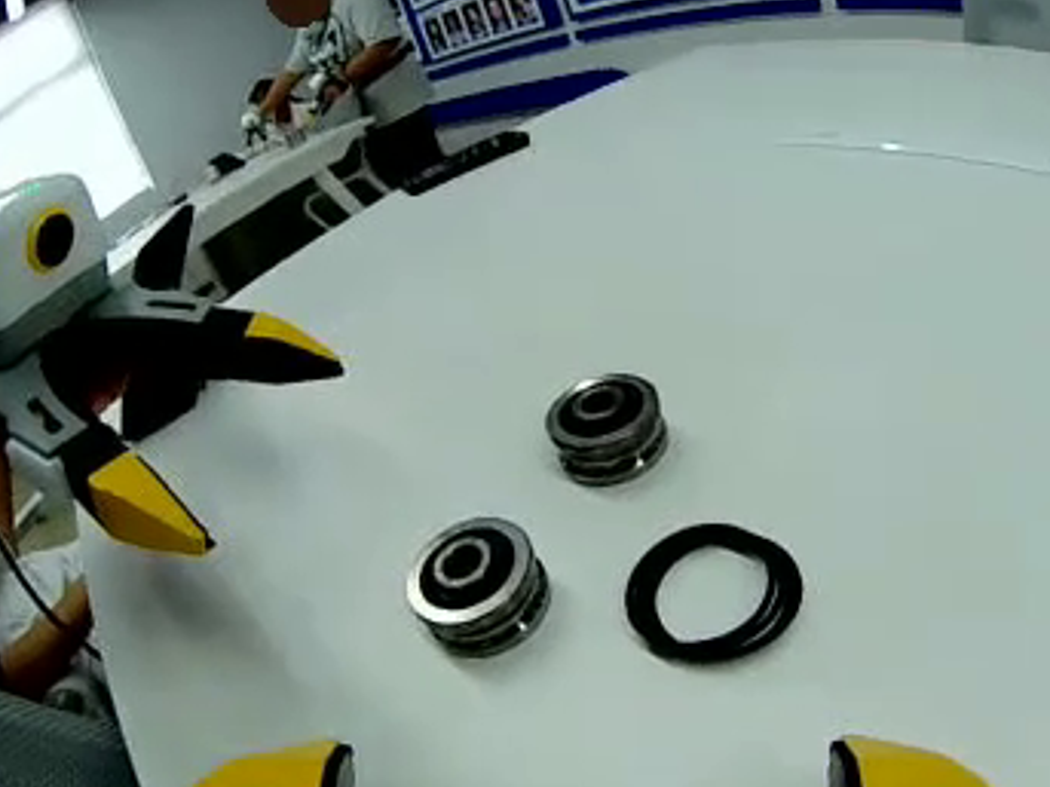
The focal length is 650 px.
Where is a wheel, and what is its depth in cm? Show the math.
Location: (476, 580)
Opposite edges: (418, 616), (538, 556)
Apparent size = √((538 - 418)² + (616 - 556)²) = 134 px
Physical size ≈ 3.9 cm
Depth = focal length × physical size / apparent size = 650 × 3.9 / 134 = 18.9 cm
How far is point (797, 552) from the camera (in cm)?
17.9
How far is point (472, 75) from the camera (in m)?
3.11
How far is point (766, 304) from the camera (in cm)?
28.4
